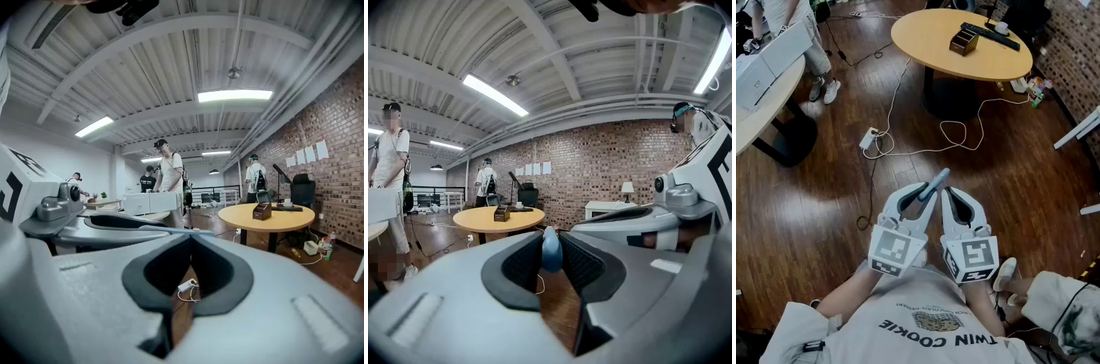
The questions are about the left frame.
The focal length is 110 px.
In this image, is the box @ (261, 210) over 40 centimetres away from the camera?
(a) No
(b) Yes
(b) Yes
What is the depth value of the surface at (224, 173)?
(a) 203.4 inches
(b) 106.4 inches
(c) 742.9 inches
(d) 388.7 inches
(a) 203.4 inches
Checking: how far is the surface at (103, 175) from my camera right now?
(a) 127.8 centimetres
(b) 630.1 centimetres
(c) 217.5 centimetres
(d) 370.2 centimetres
(d) 370.2 centimetres
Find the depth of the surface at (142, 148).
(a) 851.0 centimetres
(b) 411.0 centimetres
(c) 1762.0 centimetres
(b) 411.0 centimetres
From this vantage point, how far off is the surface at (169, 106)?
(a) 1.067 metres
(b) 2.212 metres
(b) 2.212 metres
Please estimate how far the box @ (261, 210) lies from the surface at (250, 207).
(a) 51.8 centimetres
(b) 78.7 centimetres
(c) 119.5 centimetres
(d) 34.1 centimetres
(a) 51.8 centimetres
